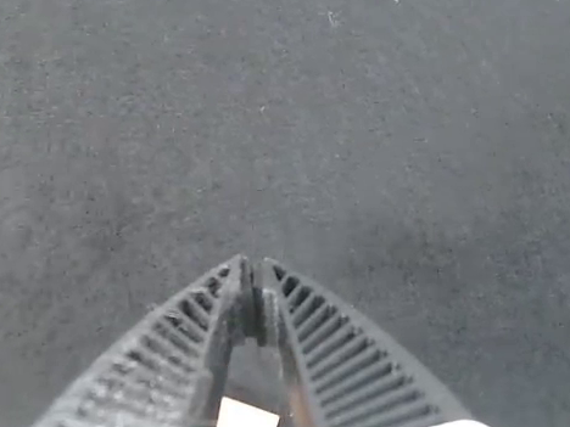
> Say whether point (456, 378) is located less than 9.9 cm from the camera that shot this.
Nope.
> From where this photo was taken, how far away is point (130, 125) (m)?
0.199 m.
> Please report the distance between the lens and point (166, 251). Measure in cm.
18.4 cm.
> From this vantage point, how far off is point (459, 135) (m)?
0.195 m.
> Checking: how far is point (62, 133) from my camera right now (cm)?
19.9 cm.
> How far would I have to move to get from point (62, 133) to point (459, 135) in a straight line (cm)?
14.1 cm.
